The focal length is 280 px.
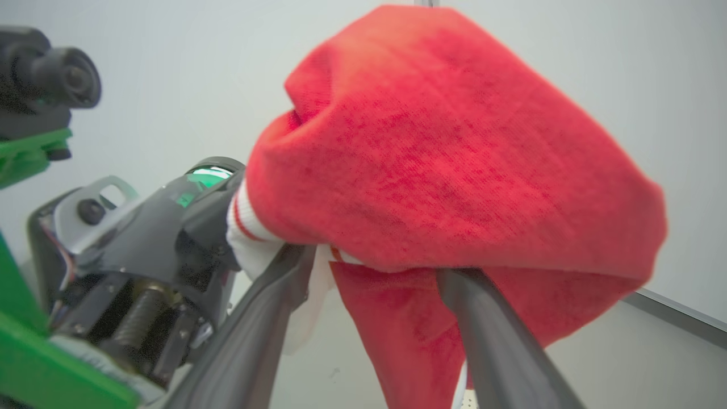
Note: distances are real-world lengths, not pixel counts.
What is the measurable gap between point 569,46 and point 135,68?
2.961 ft

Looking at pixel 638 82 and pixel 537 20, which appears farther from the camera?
pixel 537 20

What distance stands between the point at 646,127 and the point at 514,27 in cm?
35.6

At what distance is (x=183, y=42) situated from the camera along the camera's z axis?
0.548 m

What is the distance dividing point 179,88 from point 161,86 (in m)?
0.036

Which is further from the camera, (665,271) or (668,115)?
(665,271)

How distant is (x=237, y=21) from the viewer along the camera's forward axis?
0.557 m

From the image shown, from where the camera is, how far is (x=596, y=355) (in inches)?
23.47

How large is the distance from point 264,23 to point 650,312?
3.676ft

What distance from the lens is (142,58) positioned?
544mm

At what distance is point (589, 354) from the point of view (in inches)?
23.63

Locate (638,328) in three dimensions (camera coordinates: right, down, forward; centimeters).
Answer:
(65.6, 29.5, 63.0)

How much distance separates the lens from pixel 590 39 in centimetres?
53.9

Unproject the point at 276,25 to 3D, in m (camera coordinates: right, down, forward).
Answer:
(-0.179, -0.374, 0.575)

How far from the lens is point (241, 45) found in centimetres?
57.1

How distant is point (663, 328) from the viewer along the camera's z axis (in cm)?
61.9

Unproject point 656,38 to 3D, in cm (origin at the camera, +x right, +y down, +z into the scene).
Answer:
(51.9, -29.2, 45.9)

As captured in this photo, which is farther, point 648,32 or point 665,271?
point 665,271

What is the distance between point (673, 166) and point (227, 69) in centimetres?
90.5

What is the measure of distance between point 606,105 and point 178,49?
0.884m

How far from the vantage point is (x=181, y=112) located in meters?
0.591
